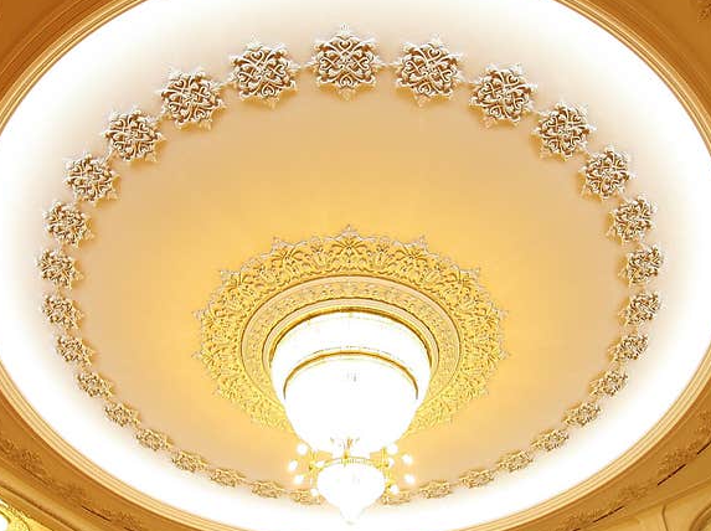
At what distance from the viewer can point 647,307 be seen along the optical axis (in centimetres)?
615

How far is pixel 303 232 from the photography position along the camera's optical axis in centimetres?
571

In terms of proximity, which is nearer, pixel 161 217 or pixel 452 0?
pixel 452 0

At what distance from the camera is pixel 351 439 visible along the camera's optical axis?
208 inches

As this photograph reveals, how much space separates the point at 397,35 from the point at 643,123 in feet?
5.48

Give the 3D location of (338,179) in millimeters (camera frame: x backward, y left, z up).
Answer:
(-5422, 118, 577)

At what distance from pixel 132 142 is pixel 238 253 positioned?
1.11 metres

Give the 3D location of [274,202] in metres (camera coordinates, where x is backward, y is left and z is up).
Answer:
(-5.52, 0.55, 0.43)

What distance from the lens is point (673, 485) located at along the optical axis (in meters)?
7.23

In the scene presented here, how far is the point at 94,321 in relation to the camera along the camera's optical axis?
20.2 ft

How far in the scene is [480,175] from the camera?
5.41 m

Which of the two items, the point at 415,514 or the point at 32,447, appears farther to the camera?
the point at 415,514

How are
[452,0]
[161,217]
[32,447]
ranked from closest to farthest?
[452,0], [161,217], [32,447]

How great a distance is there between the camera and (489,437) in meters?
7.20

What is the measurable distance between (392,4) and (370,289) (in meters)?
2.13

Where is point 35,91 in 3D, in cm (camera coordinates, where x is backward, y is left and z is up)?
(-491, 196, 107)

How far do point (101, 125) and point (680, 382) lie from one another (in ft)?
15.8

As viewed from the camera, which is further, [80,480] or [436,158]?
[80,480]

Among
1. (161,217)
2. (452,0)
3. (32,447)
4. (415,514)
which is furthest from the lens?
(415,514)

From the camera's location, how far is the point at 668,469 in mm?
6998

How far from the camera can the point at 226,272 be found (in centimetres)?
586

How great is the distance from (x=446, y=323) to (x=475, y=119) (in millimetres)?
1712

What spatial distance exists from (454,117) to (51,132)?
101 inches
